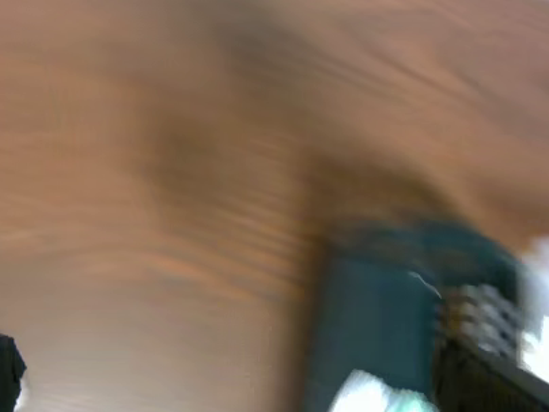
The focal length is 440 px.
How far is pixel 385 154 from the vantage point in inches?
14.92

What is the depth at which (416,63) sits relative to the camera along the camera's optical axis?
0.404 metres

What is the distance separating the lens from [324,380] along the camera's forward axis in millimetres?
325

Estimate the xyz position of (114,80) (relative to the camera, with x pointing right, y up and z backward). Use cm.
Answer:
(-12.3, 9.6, -32.7)

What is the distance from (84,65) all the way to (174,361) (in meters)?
0.229

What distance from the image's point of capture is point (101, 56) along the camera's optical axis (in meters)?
0.327

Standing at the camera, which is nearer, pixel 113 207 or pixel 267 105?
pixel 113 207

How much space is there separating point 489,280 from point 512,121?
0.526 ft

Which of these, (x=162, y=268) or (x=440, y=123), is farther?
(x=440, y=123)

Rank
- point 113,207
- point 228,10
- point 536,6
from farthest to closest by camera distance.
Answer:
point 536,6
point 228,10
point 113,207

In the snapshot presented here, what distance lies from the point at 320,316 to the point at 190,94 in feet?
0.646

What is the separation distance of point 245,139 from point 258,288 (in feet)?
0.380

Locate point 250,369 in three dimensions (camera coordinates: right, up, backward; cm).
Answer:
(-1.8, -11.7, -31.6)

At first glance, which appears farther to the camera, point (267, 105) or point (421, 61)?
point (421, 61)

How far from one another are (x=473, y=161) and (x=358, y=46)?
0.140m

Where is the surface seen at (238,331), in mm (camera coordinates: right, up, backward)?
(-27, -90, -318)

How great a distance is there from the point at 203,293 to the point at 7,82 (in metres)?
0.212

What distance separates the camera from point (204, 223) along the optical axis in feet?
1.069

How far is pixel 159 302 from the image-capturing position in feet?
1.005

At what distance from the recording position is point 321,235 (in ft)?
1.147

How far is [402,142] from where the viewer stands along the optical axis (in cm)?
38.6

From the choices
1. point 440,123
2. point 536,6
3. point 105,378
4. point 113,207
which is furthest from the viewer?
point 536,6

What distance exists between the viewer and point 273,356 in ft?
1.056
